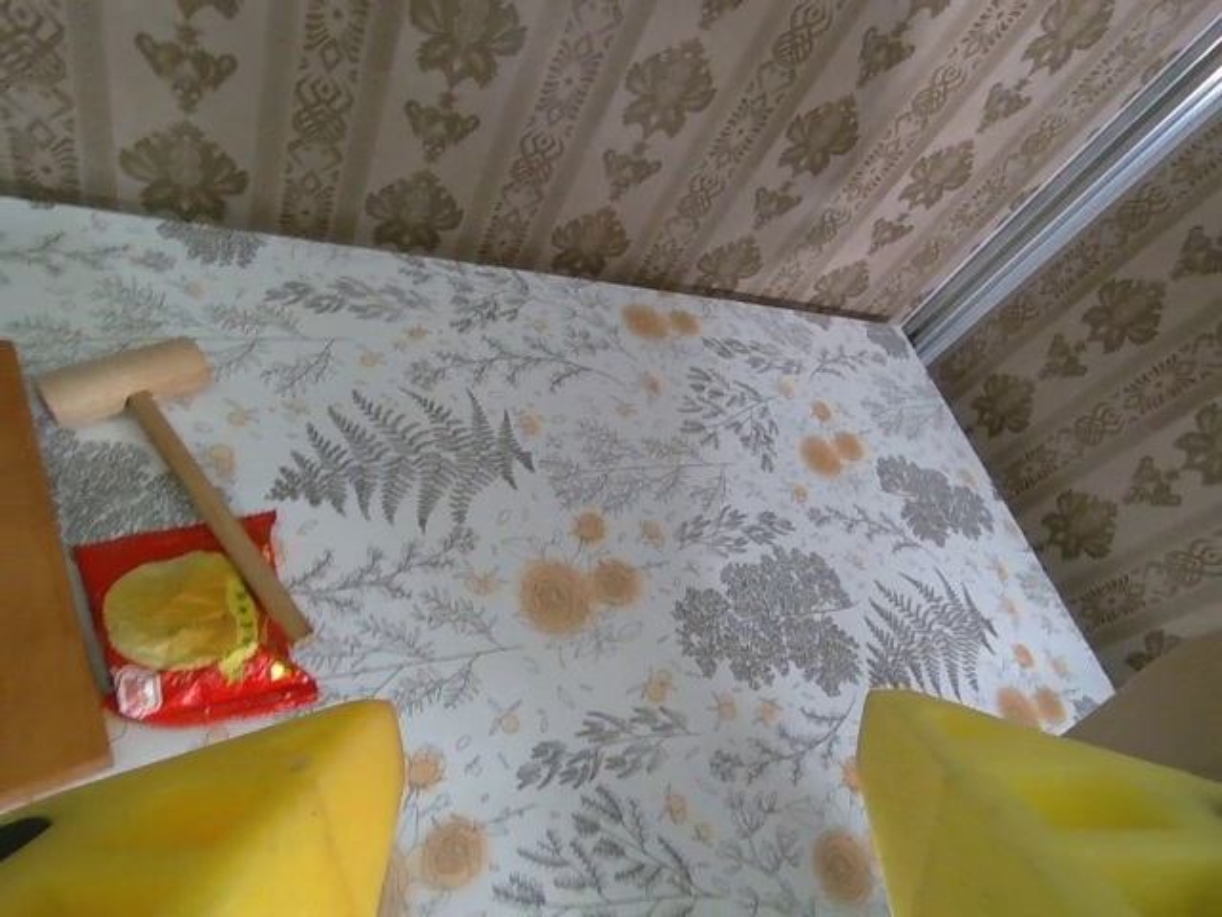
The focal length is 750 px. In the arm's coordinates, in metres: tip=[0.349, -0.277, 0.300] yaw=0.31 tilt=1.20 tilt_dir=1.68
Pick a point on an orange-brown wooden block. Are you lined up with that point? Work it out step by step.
Orange-brown wooden block: at (39, 593)
Where the gripper would land if it went straight down: below the picture
Offset right in the picture ≈ -0.139 m
Offset up in the picture ≈ 0.119 m
Picture right, in the arm's axes = (cos(yaw), sin(yaw)) = (cos(0.31), sin(0.31)) = (0.952, 0.305)
Picture up, in the arm's axes = (-sin(yaw), cos(yaw)) = (-0.305, 0.952)
Move = offset right · picture right + offset up · picture up = -0.139 · (0.952, 0.305) + 0.119 · (-0.305, 0.952) = (-0.169, 0.071) m
New position = tip + move = (0.349, -0.277) + (-0.169, 0.071) = (0.180, -0.206) m
Length of the move = √((-0.169)² + 0.071²) = 0.183 m
Lined up (within 0.02 m)? 0.183 ≥ 0.02, so no
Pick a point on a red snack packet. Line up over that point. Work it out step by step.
Red snack packet: at (182, 621)
Where the gripper would land if it went straight down: below the picture
Offset right in the picture ≈ -0.085 m
Offset up in the picture ≈ 0.115 m
Picture right, in the arm's axes = (cos(yaw), sin(yaw)) = (cos(0.31), sin(0.31)) = (0.952, 0.305)
Picture up, in the arm's axes = (-sin(yaw), cos(yaw)) = (-0.305, 0.952)
Move = offset right · picture right + offset up · picture up = -0.085 · (0.952, 0.305) + 0.115 · (-0.305, 0.952) = (-0.116, 0.084) m
New position = tip + move = (0.349, -0.277) + (-0.116, 0.084) = (0.233, -0.193) m
Length of the move = √((-0.116)² + 0.084²) = 0.143 m
Already lined up (within 0.02 m)? 0.143 ≥ 0.02, so no
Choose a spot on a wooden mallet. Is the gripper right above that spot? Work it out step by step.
Wooden mallet: at (163, 430)
Where the gripper would land if it went straight down: below the picture
Offset right in the picture ≈ -0.125 m
Offset up in the picture ≈ 0.210 m
Picture right, in the arm's axes = (cos(yaw), sin(yaw)) = (cos(0.31), sin(0.31)) = (0.952, 0.305)
Picture up, in the arm's axes = (-sin(yaw), cos(yaw)) = (-0.305, 0.952)
Move = offset right · picture right + offset up · picture up = -0.125 · (0.952, 0.305) + 0.210 · (-0.305, 0.952) = (-0.183, 0.162) m
New position = tip + move = (0.349, -0.277) + (-0.183, 0.162) = (0.166, -0.115) m
Length of the move = √((-0.183)² + 0.162²) = 0.244 m
Lined up (within 0.02 m)? 0.244 ≥ 0.02, so no
